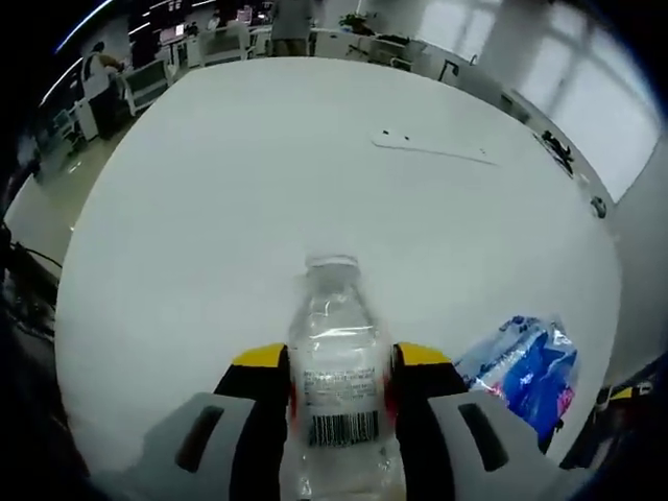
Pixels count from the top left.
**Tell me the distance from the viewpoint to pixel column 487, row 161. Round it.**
34 cm

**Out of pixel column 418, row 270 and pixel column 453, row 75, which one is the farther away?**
pixel column 453, row 75

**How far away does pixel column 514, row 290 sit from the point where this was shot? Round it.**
20 cm

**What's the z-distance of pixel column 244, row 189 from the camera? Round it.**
21 cm

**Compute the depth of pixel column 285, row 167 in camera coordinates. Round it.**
23 cm

